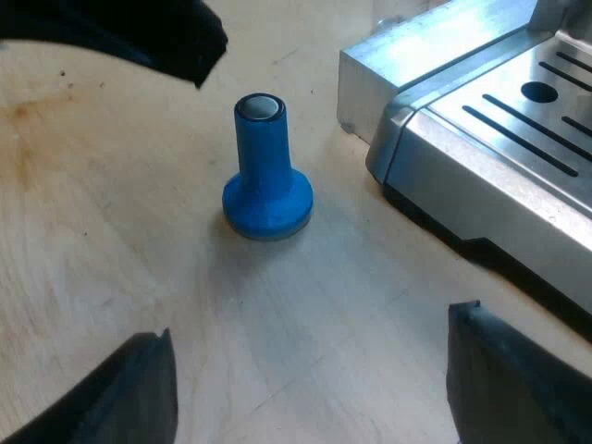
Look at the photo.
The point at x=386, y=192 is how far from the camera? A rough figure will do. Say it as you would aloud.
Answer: Thirty-three centimetres
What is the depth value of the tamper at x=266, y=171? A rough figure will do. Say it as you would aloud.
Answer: Twenty-eight centimetres
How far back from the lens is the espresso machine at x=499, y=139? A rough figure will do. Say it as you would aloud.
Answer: Twenty-seven centimetres
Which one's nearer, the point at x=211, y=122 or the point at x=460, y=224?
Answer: The point at x=460, y=224
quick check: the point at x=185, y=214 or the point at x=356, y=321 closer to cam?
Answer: The point at x=356, y=321
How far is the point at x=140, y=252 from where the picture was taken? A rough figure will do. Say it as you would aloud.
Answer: Thirty centimetres
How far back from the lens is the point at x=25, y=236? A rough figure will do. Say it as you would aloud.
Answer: Thirty-one centimetres
